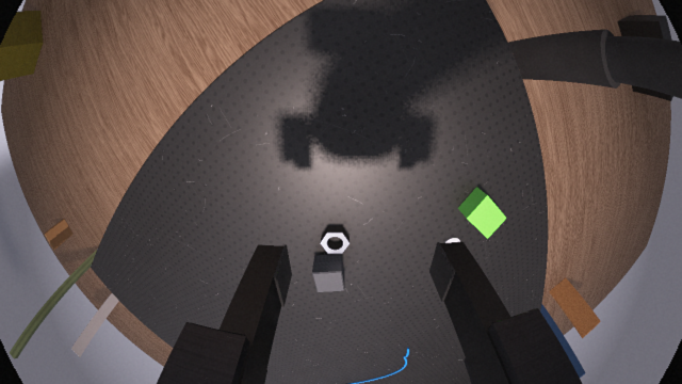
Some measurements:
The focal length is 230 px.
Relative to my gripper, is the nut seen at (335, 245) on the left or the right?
Left.
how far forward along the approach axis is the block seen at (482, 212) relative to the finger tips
9.1 cm.
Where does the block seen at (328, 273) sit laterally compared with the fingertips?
2.4 cm left.
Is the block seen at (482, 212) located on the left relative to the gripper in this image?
No.
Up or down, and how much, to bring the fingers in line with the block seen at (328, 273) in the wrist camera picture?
8.9 cm down.
